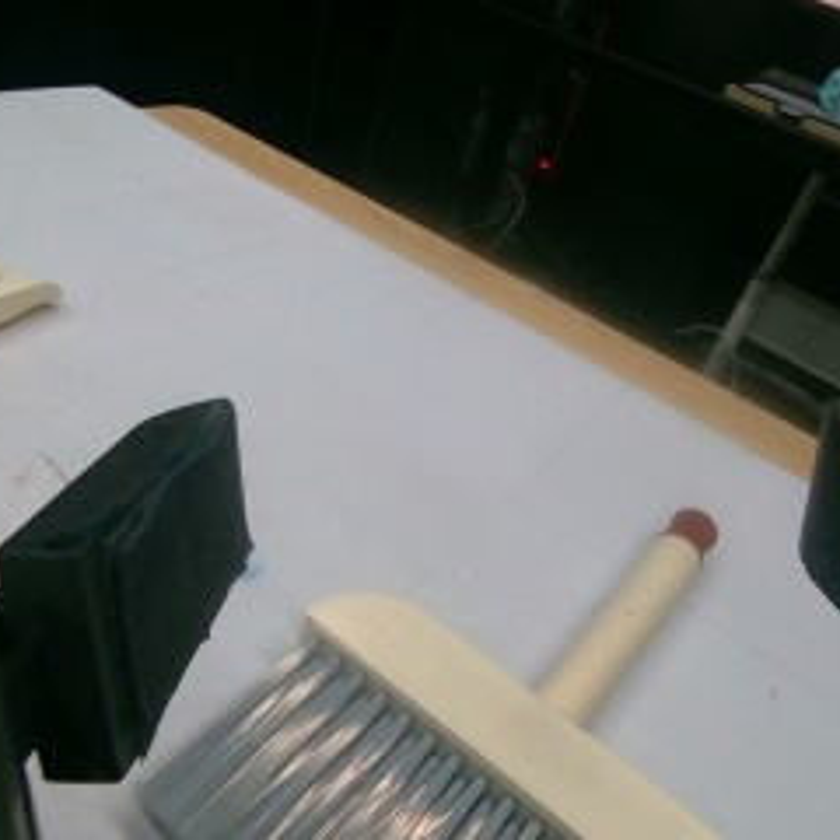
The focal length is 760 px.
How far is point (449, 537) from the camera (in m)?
0.32
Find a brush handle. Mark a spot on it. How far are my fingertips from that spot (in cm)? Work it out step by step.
Where the fingertips would meet: at (523, 478), depth ≈ 11.2 cm
Brush handle: at (617, 635), depth ≈ 27.4 cm
Forward = object depth - fingertip depth = 27.4 - 11.2 = 16.2 cm
Right of the fingertips ≈ 4.7 cm
Down from the fingertips ≈ 6.9 cm
Total distance = sqrt(forward^2 + right^2 + down^2) = sqrt(16.2^2 + 4.7^2 + 6.9^2) = 18.2 cm
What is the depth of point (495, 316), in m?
0.49
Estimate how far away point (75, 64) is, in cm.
117.8
